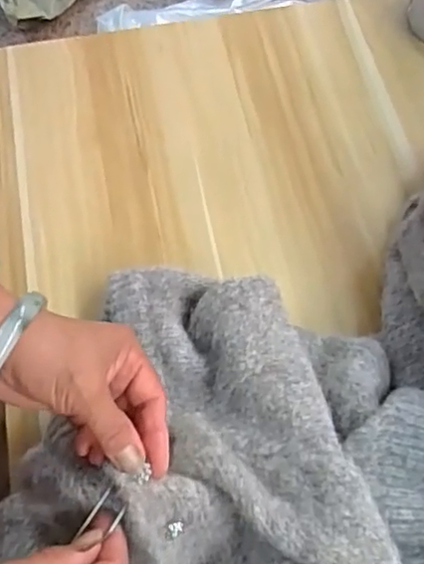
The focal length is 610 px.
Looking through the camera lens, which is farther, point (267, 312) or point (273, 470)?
point (267, 312)

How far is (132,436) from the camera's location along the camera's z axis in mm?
378

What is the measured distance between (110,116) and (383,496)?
0.42 m

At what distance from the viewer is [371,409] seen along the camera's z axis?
42.9cm

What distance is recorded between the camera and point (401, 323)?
49.3 cm

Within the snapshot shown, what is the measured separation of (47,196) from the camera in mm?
580

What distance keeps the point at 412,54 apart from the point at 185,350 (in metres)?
0.45

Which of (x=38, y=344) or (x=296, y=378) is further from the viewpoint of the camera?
(x=296, y=378)

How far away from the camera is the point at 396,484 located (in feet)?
1.34

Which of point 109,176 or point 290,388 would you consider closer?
point 290,388

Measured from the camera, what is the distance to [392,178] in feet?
1.89

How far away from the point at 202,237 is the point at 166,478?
0.25m

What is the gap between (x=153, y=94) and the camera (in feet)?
1.98

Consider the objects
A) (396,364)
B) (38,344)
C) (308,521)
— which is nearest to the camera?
(38,344)

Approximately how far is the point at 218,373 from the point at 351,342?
0.372 ft

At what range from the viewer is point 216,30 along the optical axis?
24.46 inches

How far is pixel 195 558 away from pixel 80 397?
5.95 inches

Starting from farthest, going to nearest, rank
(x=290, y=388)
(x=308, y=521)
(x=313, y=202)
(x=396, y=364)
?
(x=313, y=202) → (x=396, y=364) → (x=290, y=388) → (x=308, y=521)

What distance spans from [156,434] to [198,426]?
0.06 metres

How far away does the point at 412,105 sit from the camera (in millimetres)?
654

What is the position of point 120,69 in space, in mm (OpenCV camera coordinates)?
(-94, -219, 611)

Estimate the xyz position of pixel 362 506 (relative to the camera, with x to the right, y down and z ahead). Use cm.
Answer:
(9.1, 13.4, 38.0)

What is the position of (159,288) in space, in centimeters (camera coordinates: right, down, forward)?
(-4.1, 0.5, 49.1)
